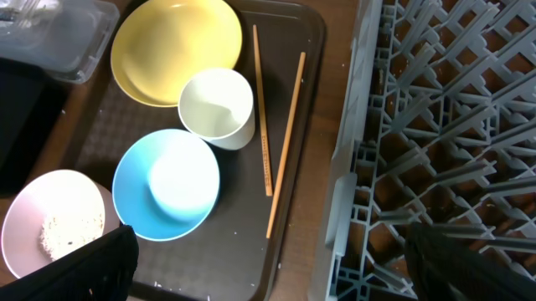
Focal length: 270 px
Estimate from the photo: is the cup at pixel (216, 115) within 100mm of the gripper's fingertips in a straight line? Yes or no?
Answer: no
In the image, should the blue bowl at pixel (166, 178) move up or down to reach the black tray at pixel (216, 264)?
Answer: down
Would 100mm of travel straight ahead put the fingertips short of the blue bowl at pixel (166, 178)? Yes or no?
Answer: yes
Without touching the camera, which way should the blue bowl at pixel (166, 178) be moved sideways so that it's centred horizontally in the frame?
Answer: right
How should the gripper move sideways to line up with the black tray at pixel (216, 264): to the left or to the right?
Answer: left
